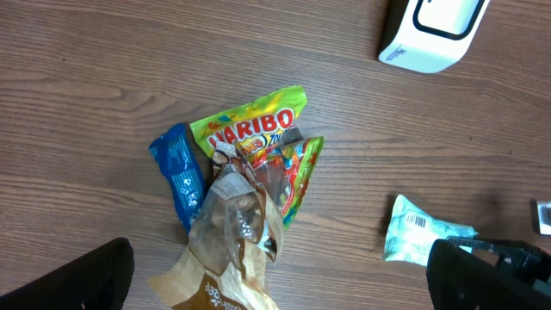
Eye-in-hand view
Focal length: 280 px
How far does the hand have to reach forward to get level with the blue packet seen at (170, 151), in cm? Digits only. 20.3
In this wrist-cam shot, is the blue packet seen at (170, 151) right of the fingers? True or false? false
how much to move the arm left or right and up or down so it lines up with the brown packet seen at (215, 280)
Report lengths in cm. Digits only. Use signs: + is right and down. (-5.9, +15.6)
